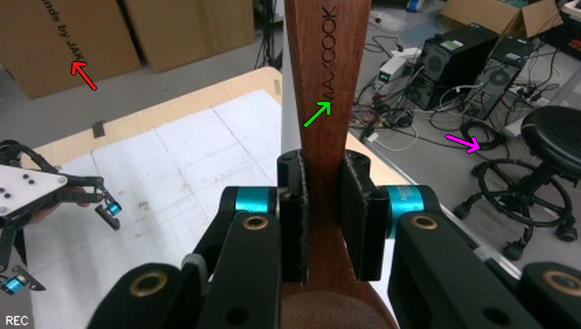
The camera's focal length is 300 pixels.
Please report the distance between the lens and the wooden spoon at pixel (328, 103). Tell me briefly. Roughly 0.3 ft.
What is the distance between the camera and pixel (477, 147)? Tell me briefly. Somewhere near 4.9 ft.
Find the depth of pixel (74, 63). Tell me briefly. I'd estimate 5.4 ft.
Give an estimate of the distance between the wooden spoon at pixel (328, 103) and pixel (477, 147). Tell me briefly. roughly 5.6 ft
